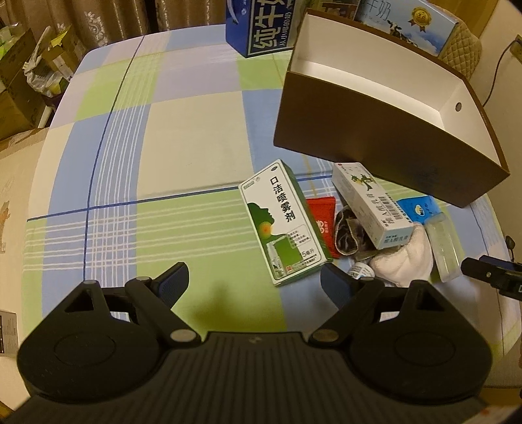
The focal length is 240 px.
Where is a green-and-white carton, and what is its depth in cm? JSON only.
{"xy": [290, 240], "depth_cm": 21.8}
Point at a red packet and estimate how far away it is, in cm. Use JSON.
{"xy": [321, 206], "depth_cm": 26.0}
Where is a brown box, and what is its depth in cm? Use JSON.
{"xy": [365, 96], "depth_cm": 20.3}
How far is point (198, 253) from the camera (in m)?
0.251
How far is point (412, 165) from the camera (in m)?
0.263
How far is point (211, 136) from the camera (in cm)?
31.5
